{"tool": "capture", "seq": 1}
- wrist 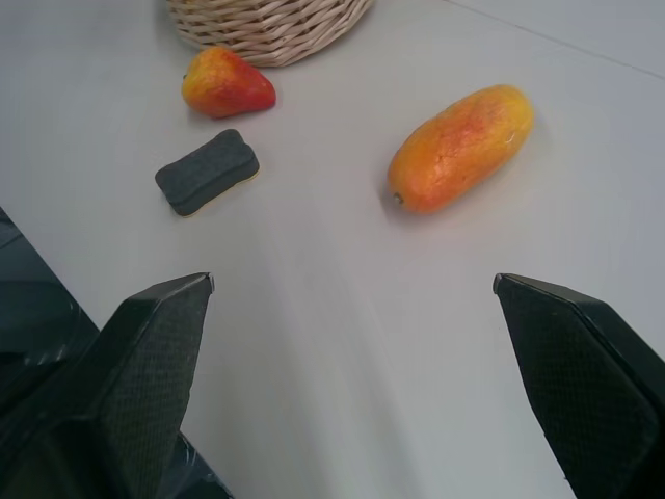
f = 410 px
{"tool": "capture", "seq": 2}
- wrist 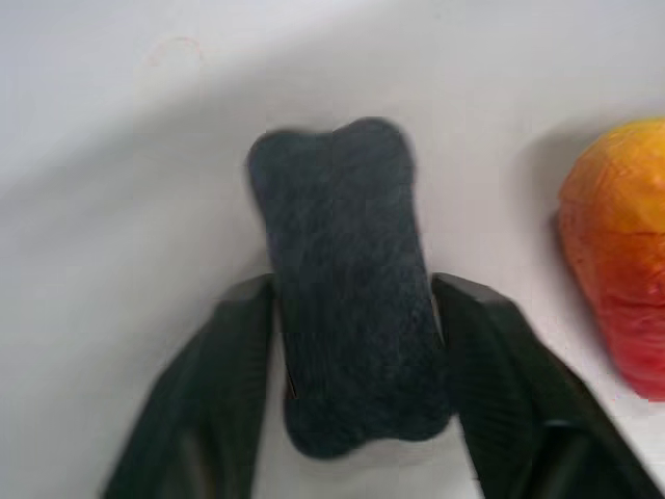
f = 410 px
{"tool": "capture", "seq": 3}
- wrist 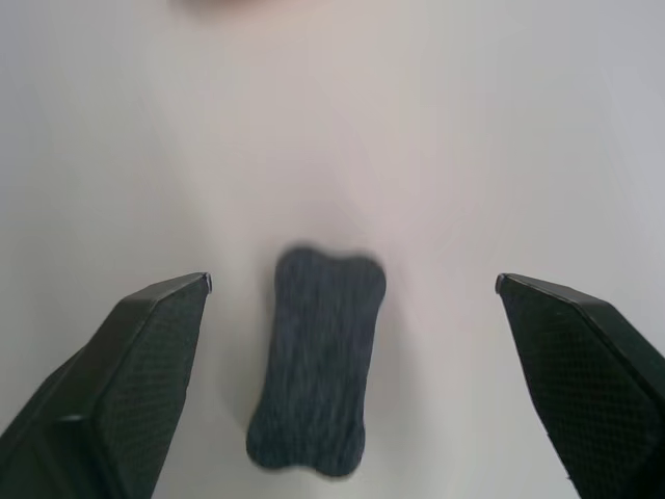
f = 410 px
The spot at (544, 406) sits 8cm from the camera.
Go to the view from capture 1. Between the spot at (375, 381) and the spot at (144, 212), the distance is 22cm.
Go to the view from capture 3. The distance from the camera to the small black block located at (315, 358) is 12cm.
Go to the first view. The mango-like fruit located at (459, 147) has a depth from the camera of 25cm.
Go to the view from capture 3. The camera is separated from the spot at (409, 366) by 14cm.
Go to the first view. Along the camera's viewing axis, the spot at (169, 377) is 7cm out.
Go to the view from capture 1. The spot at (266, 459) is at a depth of 22cm.
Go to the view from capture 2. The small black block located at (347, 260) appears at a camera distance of 9cm.
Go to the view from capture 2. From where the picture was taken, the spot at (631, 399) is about 11cm away.
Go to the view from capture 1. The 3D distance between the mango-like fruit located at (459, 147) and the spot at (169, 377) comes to 22cm.
